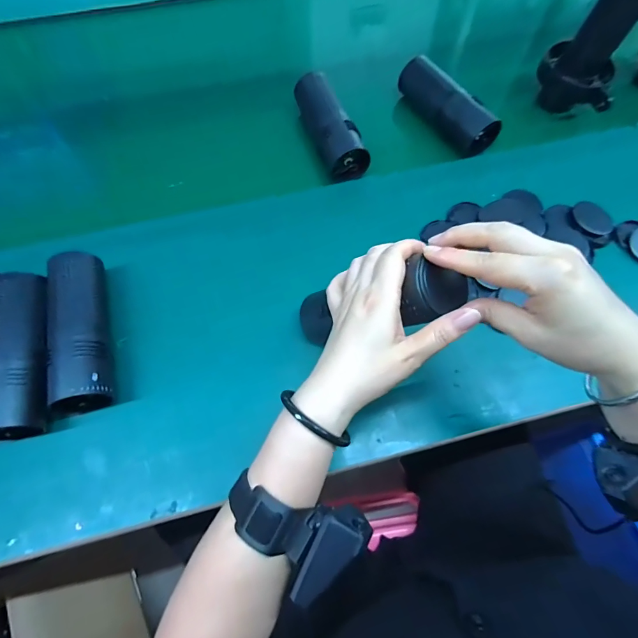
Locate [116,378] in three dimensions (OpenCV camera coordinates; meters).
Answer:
(-0.213, 0.062, 0.400)

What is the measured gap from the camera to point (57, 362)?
36.3 cm

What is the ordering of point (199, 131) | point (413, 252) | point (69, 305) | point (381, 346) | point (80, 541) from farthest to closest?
1. point (199, 131)
2. point (69, 305)
3. point (80, 541)
4. point (413, 252)
5. point (381, 346)

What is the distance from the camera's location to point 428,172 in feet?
1.778

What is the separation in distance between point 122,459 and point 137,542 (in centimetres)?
52.2

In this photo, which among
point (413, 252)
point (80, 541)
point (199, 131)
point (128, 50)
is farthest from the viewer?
point (199, 131)

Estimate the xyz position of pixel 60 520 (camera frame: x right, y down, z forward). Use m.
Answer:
(-0.240, 0.187, 0.354)

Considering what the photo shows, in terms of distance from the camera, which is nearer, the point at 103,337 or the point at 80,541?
the point at 80,541

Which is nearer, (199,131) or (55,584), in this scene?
(55,584)

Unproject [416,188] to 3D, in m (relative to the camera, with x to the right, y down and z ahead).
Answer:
(0.139, -0.186, 0.544)

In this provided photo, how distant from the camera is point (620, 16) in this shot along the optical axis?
1.587 feet

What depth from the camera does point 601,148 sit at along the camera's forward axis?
721mm

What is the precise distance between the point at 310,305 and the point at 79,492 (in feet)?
0.938

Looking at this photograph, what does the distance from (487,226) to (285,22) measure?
1.997m

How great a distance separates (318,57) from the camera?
6.065ft

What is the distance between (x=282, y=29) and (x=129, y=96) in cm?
79.1

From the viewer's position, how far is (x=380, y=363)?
26.4 cm

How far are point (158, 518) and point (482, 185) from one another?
0.557 meters

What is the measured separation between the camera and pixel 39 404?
0.368m

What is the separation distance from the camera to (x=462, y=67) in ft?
5.930

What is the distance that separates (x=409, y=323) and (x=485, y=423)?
0.182 m

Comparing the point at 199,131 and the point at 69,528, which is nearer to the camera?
the point at 69,528

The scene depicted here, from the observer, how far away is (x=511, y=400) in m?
0.391
